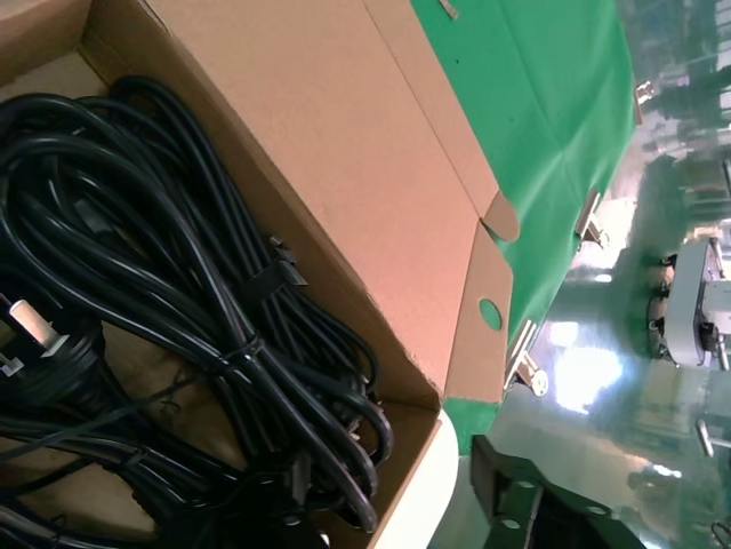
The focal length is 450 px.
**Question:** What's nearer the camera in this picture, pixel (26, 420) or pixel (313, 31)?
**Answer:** pixel (26, 420)

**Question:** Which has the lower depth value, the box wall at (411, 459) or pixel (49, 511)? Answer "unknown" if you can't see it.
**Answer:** pixel (49, 511)

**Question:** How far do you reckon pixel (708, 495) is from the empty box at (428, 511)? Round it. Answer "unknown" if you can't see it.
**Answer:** unknown

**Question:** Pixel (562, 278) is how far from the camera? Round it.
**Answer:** 48 cm

